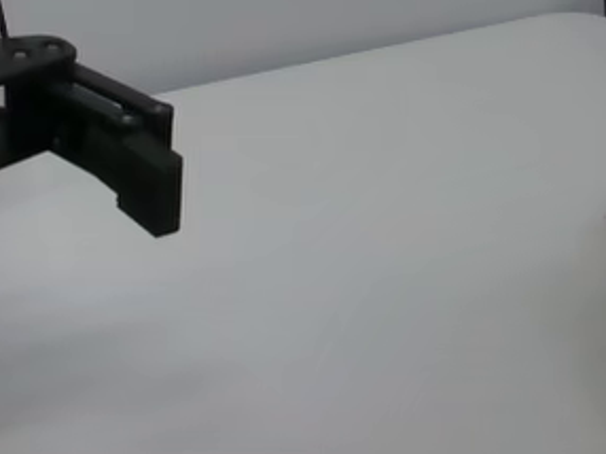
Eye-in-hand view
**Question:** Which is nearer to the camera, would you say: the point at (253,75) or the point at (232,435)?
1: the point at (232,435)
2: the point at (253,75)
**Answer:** 1

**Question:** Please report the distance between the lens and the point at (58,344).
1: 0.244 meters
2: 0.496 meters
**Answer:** 2

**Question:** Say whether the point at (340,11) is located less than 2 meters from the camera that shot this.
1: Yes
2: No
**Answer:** 1

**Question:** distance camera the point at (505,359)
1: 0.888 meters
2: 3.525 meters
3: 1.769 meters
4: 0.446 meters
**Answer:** 4

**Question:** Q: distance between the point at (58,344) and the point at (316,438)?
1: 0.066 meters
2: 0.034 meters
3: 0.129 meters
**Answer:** 3

